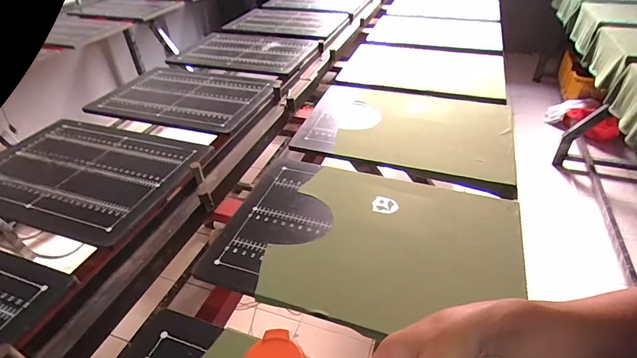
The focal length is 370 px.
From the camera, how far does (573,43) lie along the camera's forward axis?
1.926 m

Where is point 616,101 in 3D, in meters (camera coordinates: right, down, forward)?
(1.071, -0.276, 1.311)

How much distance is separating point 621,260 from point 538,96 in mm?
1296

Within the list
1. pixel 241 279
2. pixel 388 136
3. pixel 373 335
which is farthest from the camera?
pixel 388 136

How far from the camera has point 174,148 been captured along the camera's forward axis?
1.015 metres

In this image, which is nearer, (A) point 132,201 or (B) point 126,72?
(A) point 132,201

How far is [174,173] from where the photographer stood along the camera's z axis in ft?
3.005

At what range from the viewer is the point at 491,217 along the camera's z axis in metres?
0.771

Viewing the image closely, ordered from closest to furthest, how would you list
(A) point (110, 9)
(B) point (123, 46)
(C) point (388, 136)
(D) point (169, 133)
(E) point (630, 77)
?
(C) point (388, 136), (D) point (169, 133), (E) point (630, 77), (A) point (110, 9), (B) point (123, 46)

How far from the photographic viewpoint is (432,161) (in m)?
1.018

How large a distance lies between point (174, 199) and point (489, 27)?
153.1 cm

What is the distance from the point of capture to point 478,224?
0.744m

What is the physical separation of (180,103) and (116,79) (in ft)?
5.253

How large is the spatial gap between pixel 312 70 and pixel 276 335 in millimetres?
1176

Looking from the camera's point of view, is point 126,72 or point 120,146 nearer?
point 120,146

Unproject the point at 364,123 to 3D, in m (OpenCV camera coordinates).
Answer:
(0.153, -0.182, 1.205)

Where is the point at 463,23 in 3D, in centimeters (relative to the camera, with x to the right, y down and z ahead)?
(74.6, -80.1, 188.1)

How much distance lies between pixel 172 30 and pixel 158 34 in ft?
0.449

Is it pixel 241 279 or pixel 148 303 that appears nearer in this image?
pixel 241 279

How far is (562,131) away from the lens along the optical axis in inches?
79.92

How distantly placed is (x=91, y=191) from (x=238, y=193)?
44.55 inches

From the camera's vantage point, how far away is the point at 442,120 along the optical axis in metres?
1.025

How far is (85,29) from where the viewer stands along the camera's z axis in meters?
1.772
